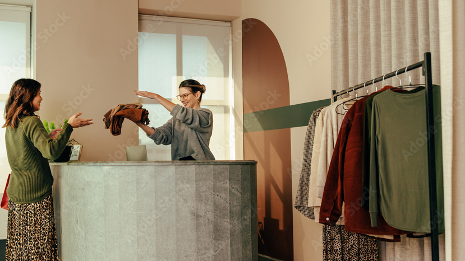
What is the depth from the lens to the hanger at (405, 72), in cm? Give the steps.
Edge pixels: (394, 71), (424, 86)
Real size across the line of sight ≈ 16.2 cm
Apparent size = √((424 − 394)² + (86 − 71)²) = 34 px
Focal length ≈ 430 px
Depth = focal length × real size / apparent size = 430 × 16.2 / 34 = 204.9 cm
